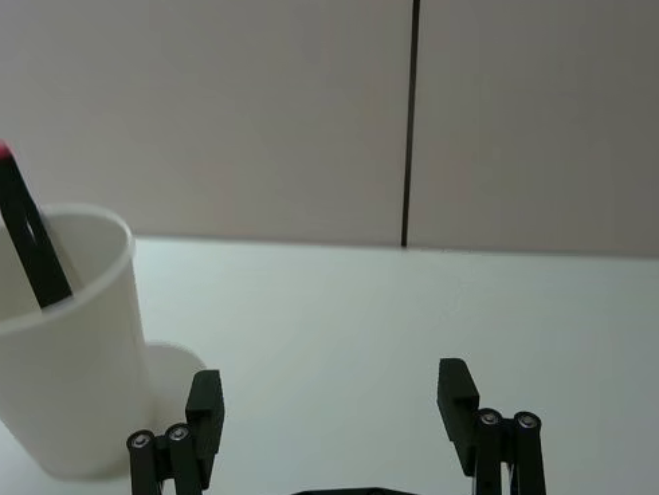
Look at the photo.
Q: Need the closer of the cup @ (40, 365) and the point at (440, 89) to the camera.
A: the cup @ (40, 365)
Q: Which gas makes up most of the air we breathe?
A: Nitrogen
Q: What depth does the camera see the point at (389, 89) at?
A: 34.9 centimeters
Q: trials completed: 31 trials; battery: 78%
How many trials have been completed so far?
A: 31 trials
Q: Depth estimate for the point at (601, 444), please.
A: 30.5 centimeters
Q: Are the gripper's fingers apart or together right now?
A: Open, fingers apart
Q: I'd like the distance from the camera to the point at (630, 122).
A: 34.5 centimeters
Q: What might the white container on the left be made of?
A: It looks like it's made of paper or plastic.
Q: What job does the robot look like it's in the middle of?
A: Possibly handling a cup or its contents
